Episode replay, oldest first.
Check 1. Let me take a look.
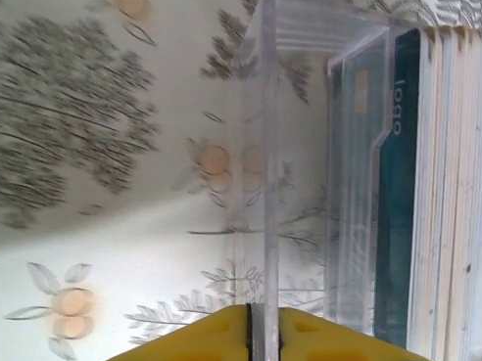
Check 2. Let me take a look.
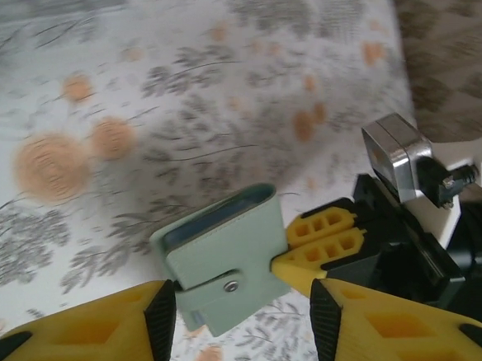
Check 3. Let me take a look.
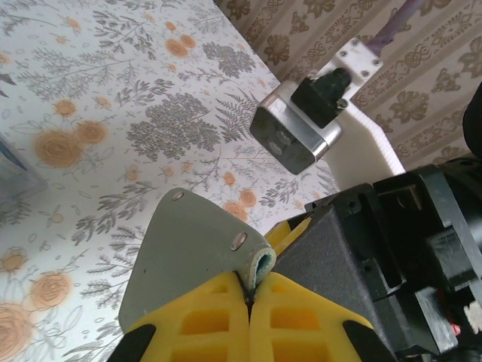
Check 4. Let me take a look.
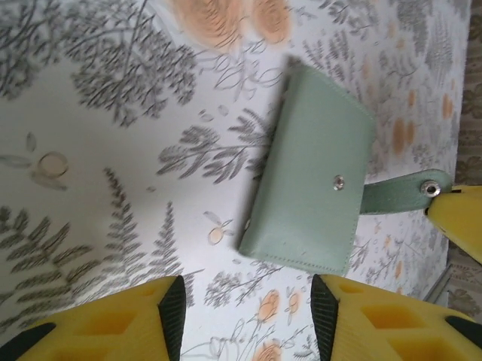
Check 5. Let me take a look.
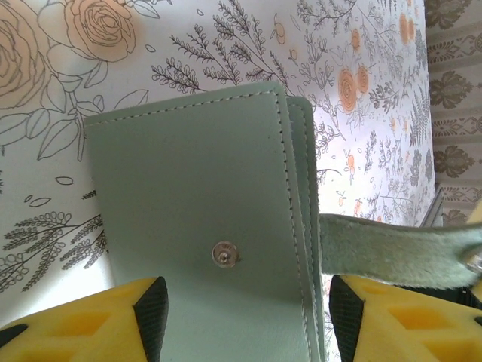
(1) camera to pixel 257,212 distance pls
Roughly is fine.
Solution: 4 inches or so.
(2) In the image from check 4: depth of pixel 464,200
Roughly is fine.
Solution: The depth is 6 inches.
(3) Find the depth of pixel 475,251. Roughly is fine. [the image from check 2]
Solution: 9 inches.
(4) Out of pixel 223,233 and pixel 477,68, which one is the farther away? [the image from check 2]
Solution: Pixel 477,68, by depth.
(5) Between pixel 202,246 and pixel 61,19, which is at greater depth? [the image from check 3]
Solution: Pixel 61,19 is more distant.
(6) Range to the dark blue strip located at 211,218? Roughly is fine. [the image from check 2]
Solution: 7 inches.
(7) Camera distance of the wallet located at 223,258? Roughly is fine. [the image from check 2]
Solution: About 8 inches from the camera.
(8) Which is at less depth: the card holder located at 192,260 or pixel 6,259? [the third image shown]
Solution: It's the card holder located at 192,260.
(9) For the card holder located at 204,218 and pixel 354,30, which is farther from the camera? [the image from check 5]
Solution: Looks like pixel 354,30.
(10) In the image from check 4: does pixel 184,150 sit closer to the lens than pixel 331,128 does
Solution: yes
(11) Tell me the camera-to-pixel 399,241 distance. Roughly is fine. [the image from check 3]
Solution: Pixel 399,241 sits about 5 inches away.
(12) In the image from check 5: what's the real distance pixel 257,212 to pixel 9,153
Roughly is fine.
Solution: I get 3 inches.
